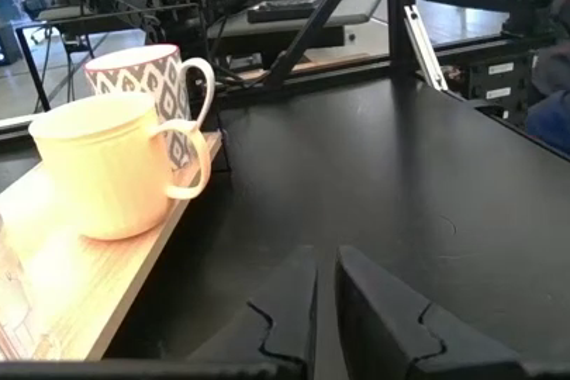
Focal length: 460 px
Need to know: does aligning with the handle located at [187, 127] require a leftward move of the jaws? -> Yes.
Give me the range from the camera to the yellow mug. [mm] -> Approx. 296mm.
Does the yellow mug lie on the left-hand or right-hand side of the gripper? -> Left.
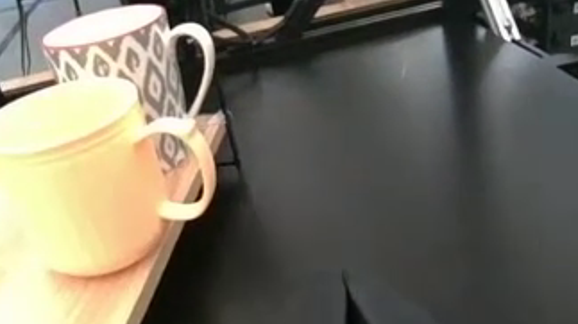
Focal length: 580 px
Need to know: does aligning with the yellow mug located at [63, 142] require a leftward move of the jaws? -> Yes.
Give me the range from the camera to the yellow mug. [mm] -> Approx. 273mm.
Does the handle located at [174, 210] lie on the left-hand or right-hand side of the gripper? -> Left.
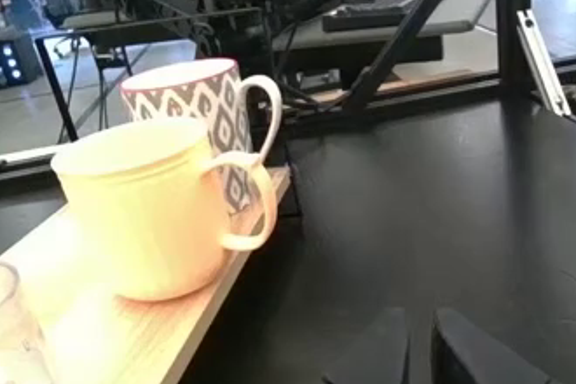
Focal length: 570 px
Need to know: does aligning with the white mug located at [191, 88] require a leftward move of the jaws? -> Yes.
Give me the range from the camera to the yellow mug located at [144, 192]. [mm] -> Approx. 292mm.
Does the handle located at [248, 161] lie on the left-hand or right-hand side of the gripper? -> Left.
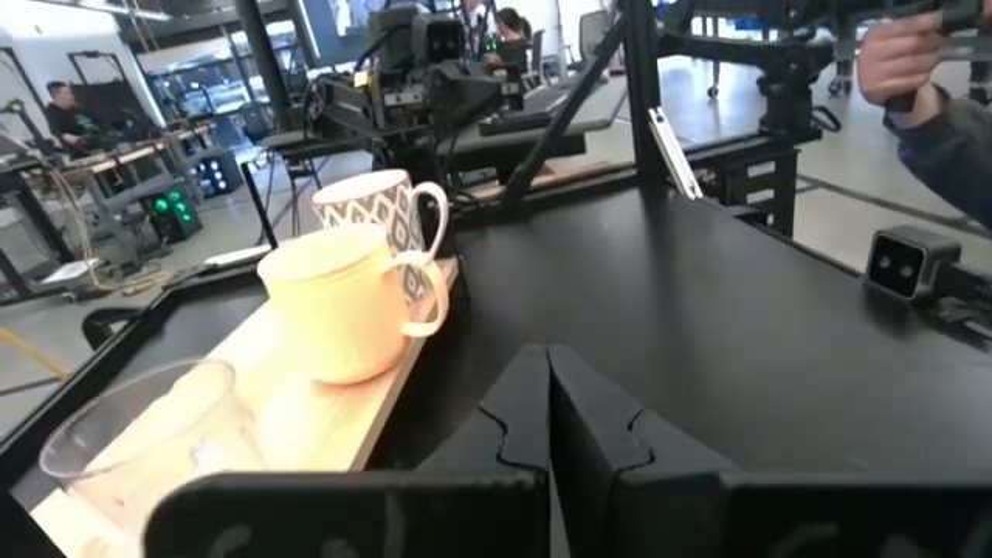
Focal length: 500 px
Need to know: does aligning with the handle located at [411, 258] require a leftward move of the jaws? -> Yes.
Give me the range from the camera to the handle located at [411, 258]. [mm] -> Approx. 319mm.
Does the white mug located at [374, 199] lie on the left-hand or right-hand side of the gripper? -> Left.
